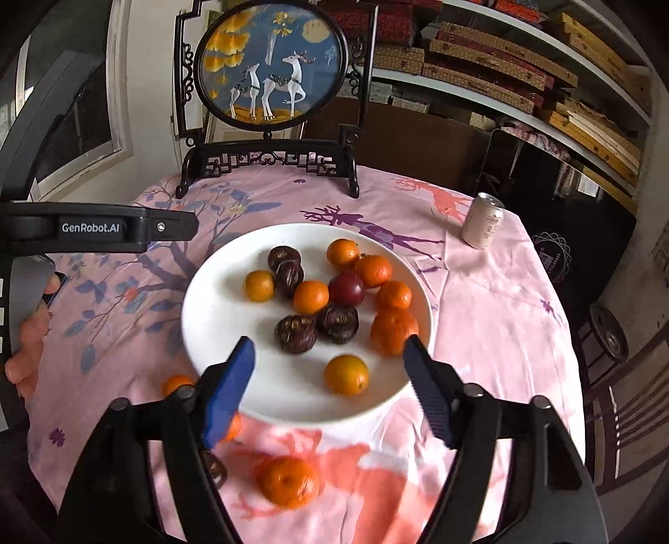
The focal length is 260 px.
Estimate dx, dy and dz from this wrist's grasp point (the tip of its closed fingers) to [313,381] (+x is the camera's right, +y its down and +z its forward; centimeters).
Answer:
(-1.7, 6.0, 8.6)

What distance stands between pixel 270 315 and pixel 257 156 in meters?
0.392

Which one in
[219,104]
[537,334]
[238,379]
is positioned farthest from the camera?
[219,104]

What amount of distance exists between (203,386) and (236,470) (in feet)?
0.471

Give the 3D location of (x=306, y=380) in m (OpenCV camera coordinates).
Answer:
(-0.022, 0.095, 0.216)

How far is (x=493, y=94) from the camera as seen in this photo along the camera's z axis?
28.74 inches

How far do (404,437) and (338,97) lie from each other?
4.173 ft

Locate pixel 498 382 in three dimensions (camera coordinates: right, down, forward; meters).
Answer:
(0.182, 0.119, 0.219)

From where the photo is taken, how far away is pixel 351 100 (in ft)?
3.261

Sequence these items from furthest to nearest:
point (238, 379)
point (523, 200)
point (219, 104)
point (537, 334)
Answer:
point (523, 200), point (219, 104), point (537, 334), point (238, 379)

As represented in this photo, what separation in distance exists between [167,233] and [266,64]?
0.447m

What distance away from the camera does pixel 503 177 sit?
84.5 cm

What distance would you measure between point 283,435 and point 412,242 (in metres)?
0.326

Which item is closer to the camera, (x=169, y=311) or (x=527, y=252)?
(x=169, y=311)

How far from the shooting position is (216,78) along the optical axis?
1.188 feet

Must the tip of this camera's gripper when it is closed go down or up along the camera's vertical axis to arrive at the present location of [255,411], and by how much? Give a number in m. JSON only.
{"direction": "down", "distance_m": 0.066}

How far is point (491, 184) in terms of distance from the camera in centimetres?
89.1

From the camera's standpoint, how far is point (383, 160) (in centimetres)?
109.1

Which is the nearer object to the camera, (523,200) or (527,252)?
(527,252)

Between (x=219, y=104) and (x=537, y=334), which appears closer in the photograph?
(x=537, y=334)

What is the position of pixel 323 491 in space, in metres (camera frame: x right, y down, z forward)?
(-0.006, 0.170, 0.147)

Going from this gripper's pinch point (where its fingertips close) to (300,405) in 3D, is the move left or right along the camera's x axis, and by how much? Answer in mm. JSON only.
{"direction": "left", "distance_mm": 27}

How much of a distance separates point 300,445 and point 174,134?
157.4 centimetres

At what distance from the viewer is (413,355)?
0.103m

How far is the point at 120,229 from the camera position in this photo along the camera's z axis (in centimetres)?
8.0

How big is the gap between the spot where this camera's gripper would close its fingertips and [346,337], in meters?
0.107

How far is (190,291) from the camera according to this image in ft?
0.776
